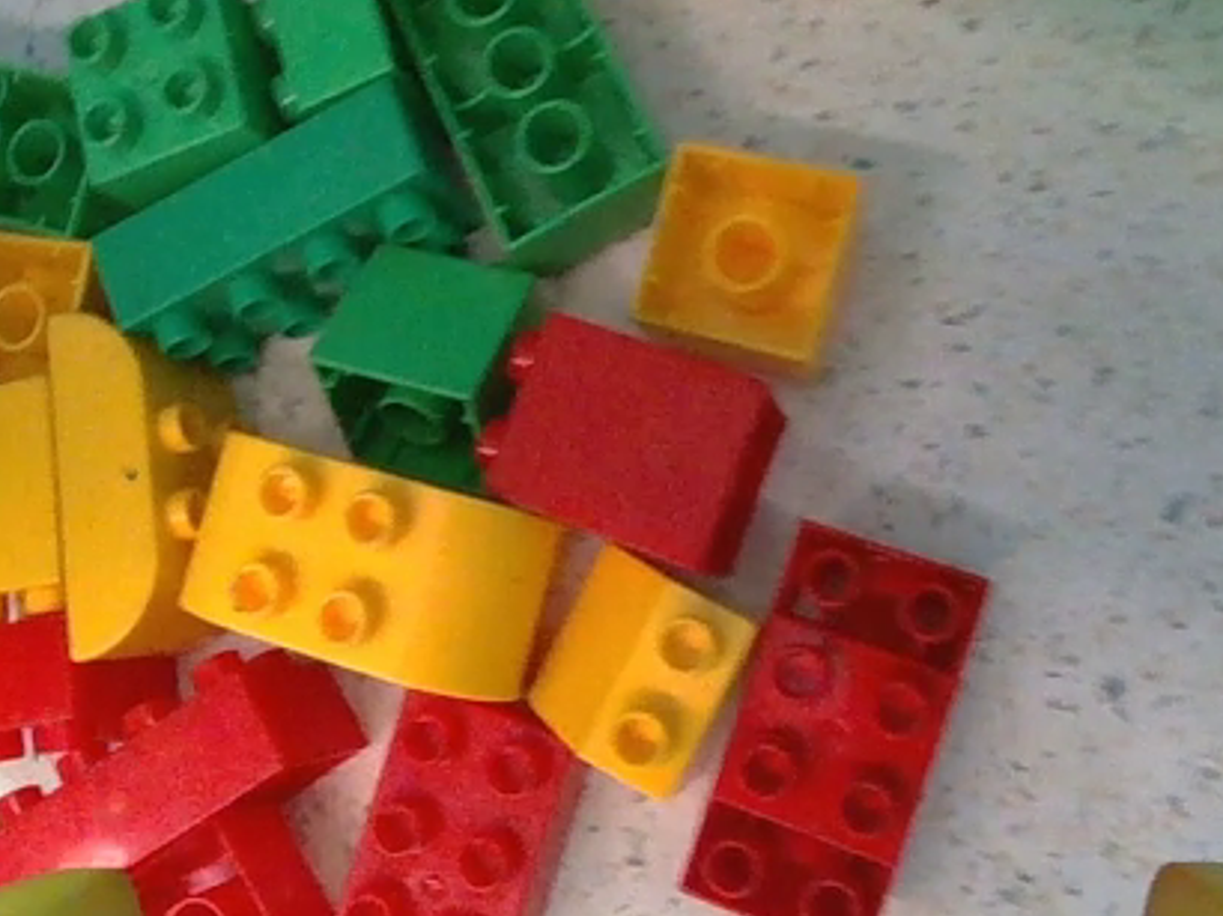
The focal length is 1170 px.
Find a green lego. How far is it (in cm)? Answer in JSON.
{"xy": [562, 153], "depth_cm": 21.4}
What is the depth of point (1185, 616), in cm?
19.2
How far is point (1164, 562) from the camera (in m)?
0.193
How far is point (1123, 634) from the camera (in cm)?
19.4
